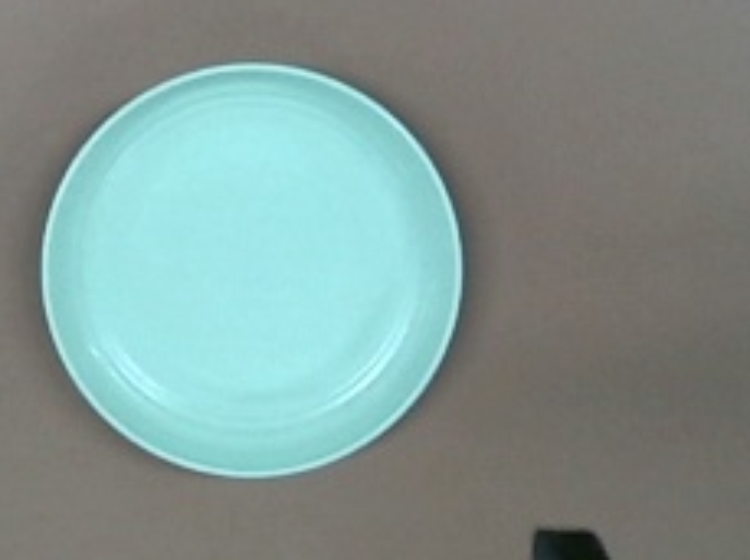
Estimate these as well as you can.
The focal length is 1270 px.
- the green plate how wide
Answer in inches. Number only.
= 7.9
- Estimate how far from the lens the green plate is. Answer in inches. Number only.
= 24.5
